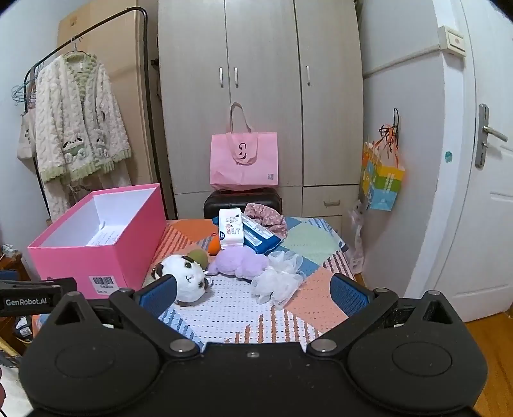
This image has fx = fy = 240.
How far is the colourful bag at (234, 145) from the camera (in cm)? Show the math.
Physical size ≈ 30.6 cm
Endpoints: (211, 146), (277, 145)
Size in pixels = √((277 − 211)² + (146 − 145)²) = 66 px
Depth = focal length × physical size / size in pixels = 240 × 30.6 / 66 = 111.3 cm
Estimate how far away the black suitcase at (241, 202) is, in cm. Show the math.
Physical size ≈ 35.2 cm
Endpoints: (204, 205), (281, 200)
Size in pixels = √((281 − 204)² + (205 − 200)²) = 77 px
Depth = focal length × physical size / size in pixels = 240 × 35.2 / 77 = 109.7 cm
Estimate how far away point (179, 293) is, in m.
0.304
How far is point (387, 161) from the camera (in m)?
0.804
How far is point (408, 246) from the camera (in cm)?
77.2
